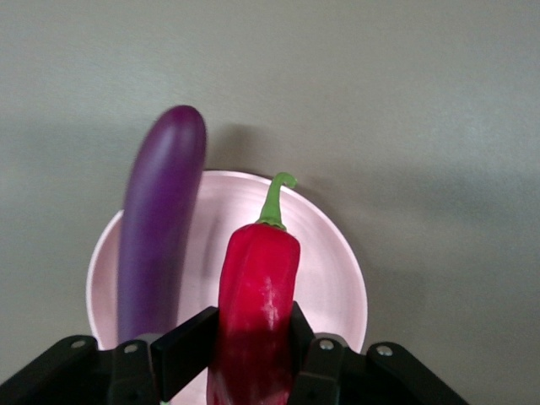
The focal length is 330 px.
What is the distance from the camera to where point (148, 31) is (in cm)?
22.3

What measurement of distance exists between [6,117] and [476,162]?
341 millimetres

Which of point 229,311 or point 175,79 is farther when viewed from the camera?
point 175,79

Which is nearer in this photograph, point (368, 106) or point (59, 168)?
point (368, 106)

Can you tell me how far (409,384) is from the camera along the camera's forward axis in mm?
95

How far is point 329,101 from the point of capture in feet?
0.729

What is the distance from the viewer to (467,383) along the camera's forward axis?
25.3 centimetres

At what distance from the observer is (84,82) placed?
0.765 feet

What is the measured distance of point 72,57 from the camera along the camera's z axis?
9.08 inches

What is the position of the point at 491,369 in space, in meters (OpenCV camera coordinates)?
(0.168, 0.126, 0.249)

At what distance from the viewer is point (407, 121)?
22.1 centimetres

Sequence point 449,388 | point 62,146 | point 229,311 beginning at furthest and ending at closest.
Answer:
point 62,146
point 229,311
point 449,388

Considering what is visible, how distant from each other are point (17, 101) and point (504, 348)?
40.8 cm

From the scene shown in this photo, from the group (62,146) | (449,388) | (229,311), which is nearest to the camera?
(449,388)

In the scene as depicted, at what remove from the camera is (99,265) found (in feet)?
0.745

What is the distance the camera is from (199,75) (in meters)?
0.226

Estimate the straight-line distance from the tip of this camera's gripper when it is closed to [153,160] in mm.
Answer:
101

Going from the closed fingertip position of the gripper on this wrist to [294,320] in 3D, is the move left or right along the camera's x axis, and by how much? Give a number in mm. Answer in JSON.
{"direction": "right", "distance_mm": 19}

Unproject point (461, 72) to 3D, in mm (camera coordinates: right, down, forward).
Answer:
(124, -87, 213)

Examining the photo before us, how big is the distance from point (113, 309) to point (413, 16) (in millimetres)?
291

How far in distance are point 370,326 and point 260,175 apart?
143 millimetres

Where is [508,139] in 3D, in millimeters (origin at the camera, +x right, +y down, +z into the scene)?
(159, -45, 218)

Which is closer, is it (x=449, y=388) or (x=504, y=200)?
(x=449, y=388)

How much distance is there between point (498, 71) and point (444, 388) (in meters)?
0.207

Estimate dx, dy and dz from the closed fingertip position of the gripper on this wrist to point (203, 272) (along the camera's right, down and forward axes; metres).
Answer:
(-0.041, -0.013, 0.081)

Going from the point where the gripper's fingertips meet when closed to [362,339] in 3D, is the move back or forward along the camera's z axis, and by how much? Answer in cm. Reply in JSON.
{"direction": "forward", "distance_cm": 5.9}

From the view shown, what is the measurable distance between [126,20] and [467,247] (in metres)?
0.288
